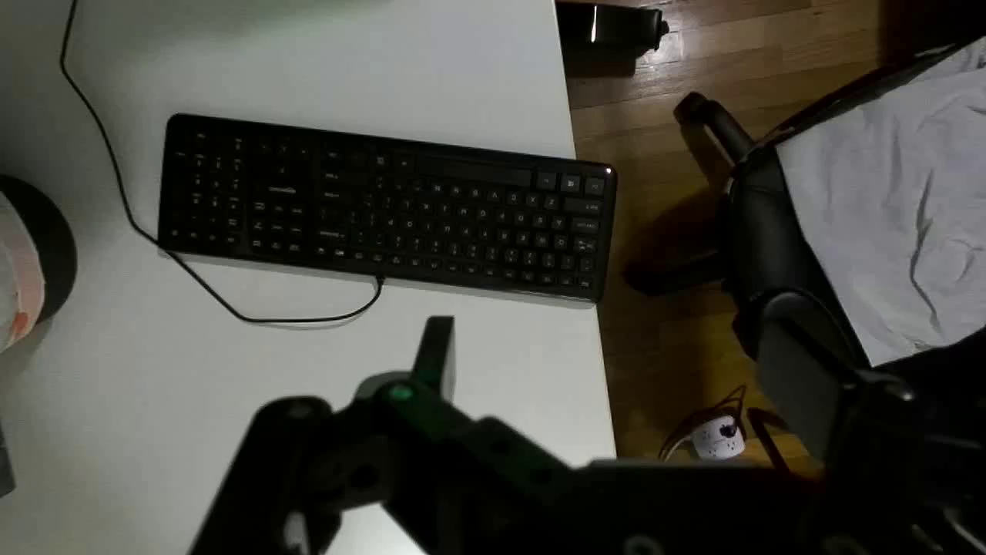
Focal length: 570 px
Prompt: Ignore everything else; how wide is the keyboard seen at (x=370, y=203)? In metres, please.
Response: 0.132

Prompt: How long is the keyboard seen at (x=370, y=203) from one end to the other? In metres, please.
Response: 0.442

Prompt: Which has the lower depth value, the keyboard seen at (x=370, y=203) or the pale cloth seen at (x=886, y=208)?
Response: keyboard

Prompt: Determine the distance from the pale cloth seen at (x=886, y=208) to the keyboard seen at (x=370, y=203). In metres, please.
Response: 0.690

